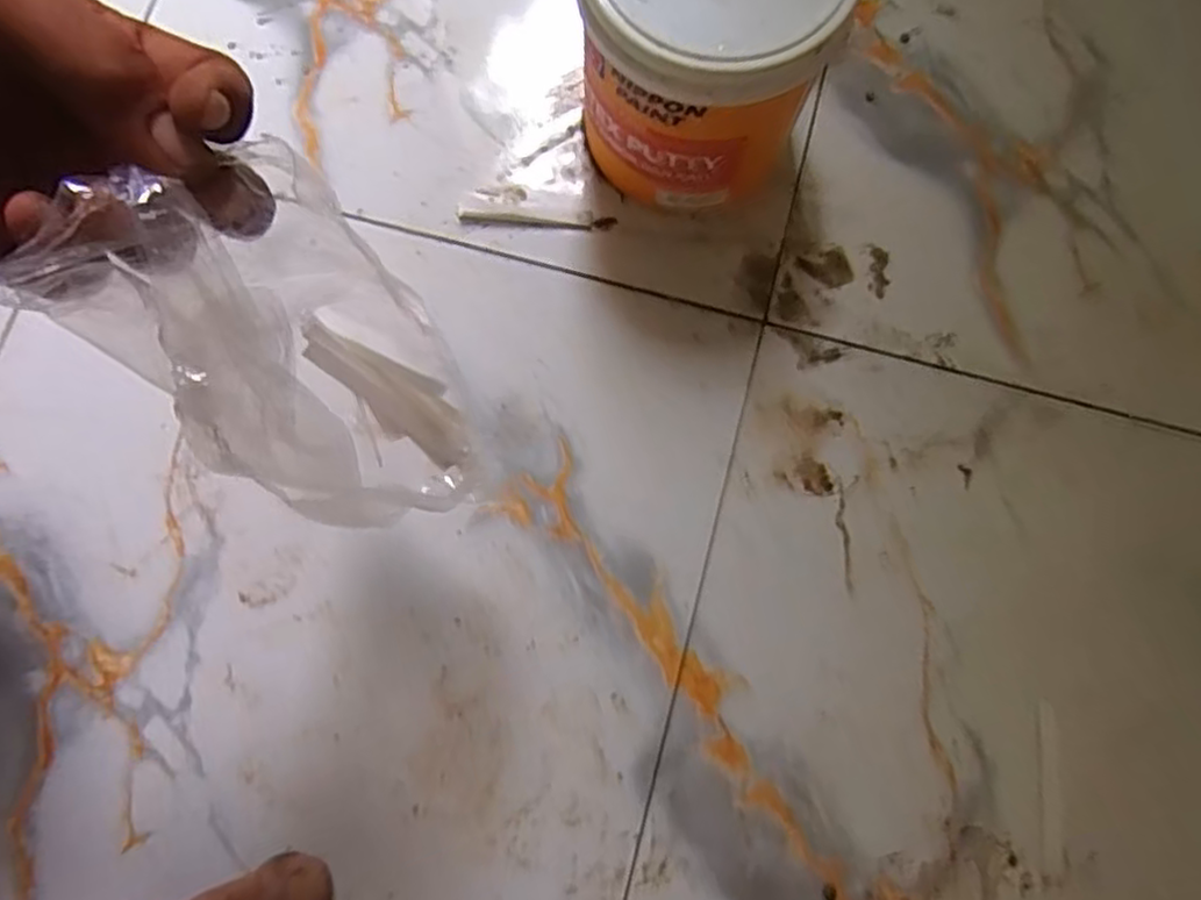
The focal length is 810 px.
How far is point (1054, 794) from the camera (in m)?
0.488
